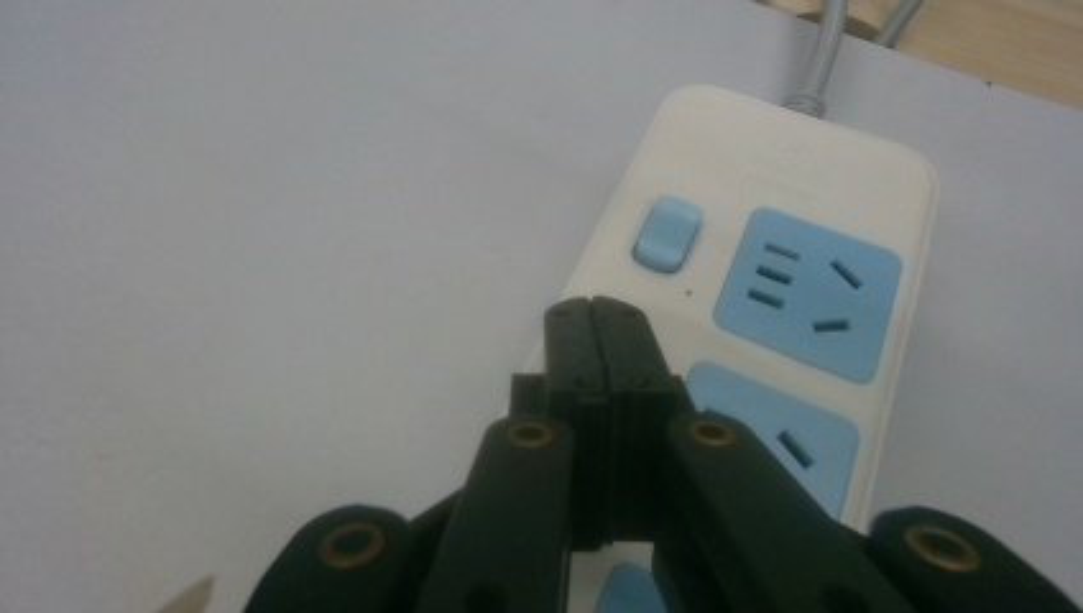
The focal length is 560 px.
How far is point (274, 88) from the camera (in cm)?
19.6
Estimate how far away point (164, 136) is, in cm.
18.8
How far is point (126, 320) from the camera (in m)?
0.159
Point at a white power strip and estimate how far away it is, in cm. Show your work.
Position in the image: (762, 238)
Opposite edges: (591, 245), (902, 344)
Apparent span = sqrt((902 - 591)^2 + (344 - 245)^2) = 326 px
Actual span: about 7.0 cm
Depth = focal length * actual span / apparent span = 560 * 7.0 / 326 = 12.0 cm
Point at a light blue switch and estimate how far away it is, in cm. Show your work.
Position in the image: (670, 226)
Opposite edges: (645, 225), (690, 244)
Apparent span = sqrt((690 - 645)^2 + (244 - 225)^2) = 49 px
Actual span: about 1.1 cm
Depth = focal length * actual span / apparent span = 560 * 1.1 / 49 = 12.6 cm
